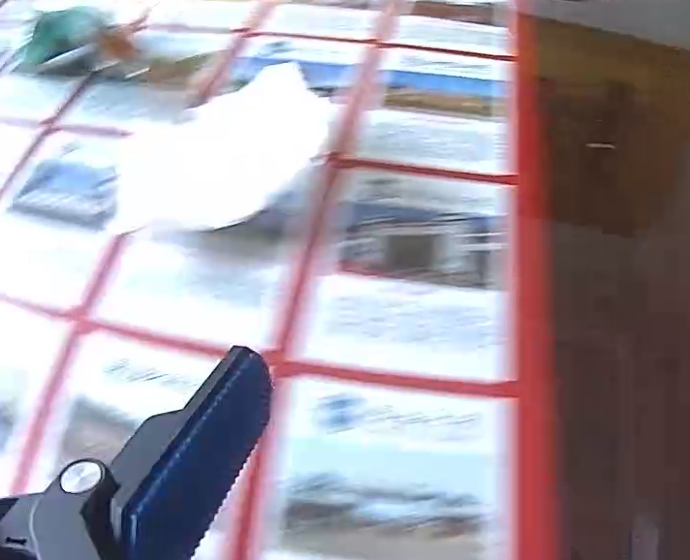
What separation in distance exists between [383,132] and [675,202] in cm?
14.3

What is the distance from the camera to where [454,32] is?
334 millimetres

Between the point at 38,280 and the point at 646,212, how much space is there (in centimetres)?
26.6

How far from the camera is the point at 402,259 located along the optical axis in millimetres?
230

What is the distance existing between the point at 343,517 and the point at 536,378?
8.1cm

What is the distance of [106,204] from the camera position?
0.253 meters

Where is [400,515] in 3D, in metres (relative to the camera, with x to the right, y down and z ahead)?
(0.013, 0.071, 0.170)

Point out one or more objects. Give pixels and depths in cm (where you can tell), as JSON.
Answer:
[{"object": "table", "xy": [634, 215], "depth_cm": 23.8}, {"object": "white crumpled paper", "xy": [238, 157]}]

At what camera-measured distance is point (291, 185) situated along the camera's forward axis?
256 mm

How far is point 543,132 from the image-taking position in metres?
0.275

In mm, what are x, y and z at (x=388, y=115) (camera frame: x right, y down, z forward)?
(20, -80, 285)

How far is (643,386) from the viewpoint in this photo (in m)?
0.189

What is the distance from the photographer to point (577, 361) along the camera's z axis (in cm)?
19.7

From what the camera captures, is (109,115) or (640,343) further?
(109,115)

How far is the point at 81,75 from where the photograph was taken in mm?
319

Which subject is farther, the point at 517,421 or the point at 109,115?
the point at 109,115

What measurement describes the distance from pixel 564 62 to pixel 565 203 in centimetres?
12.2

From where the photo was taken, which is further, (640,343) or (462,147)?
(462,147)
